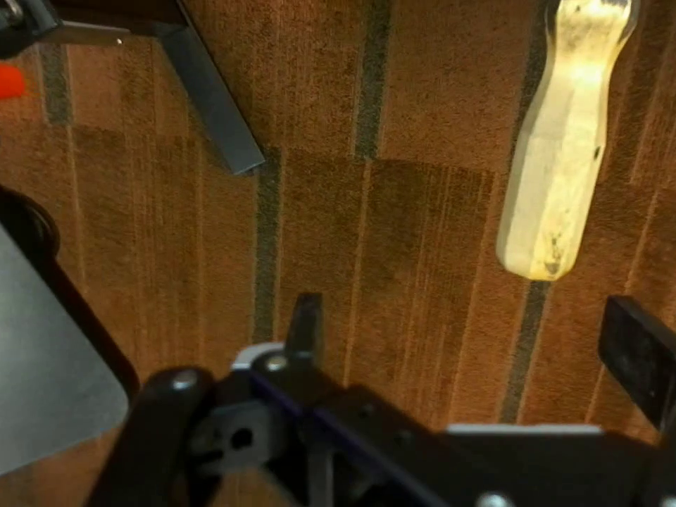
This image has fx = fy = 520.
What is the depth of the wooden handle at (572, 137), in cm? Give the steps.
Real span ≈ 3.6 cm
Endpoints: (522, 125), (605, 146)
Apparent span = √((605 − 522)² + (146 − 125)²) = 86 px
Distance from the camera = focal length × real span ÷ apparent span = 520 × 3.6 ÷ 86 = 21.8 cm
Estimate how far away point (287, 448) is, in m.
0.12
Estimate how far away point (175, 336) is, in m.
1.22
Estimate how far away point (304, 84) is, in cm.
102.4
